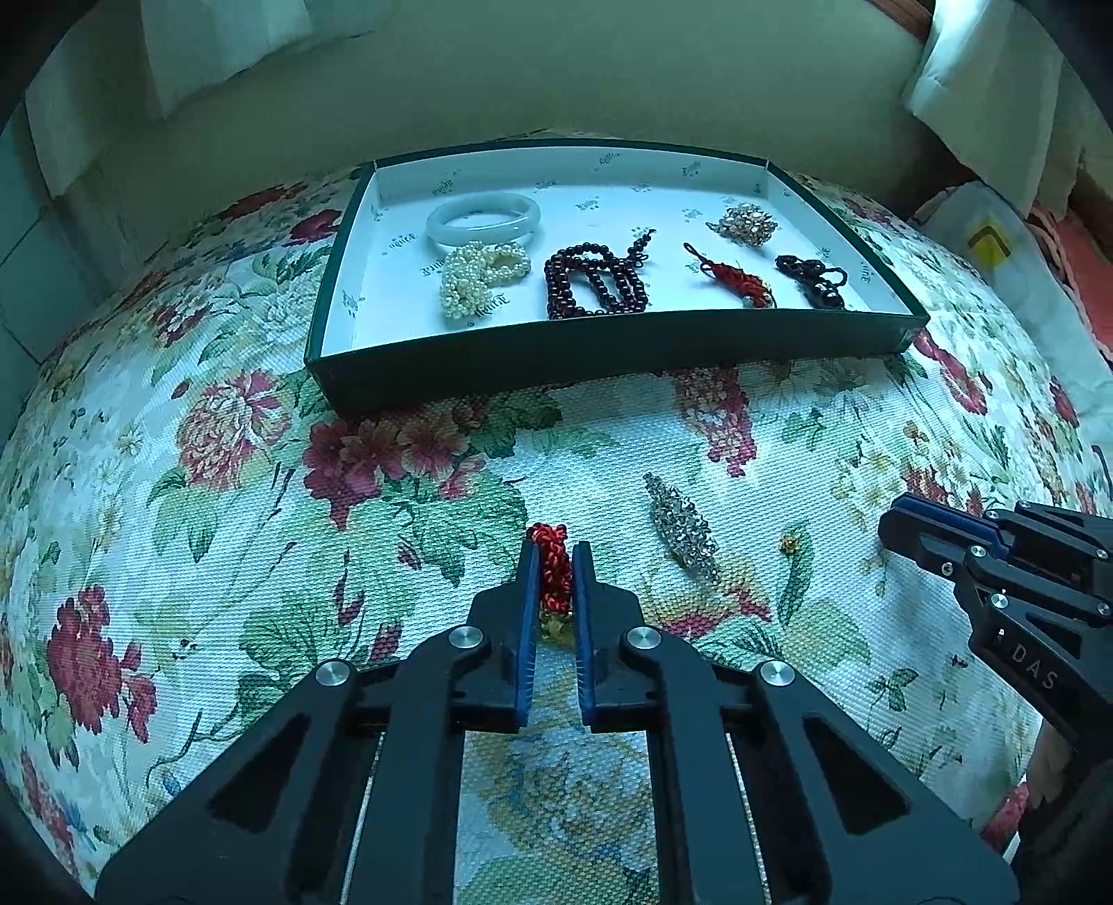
Q: Determine the physical width of the rhinestone clip. In cm, please. Number only.
A: 1.7
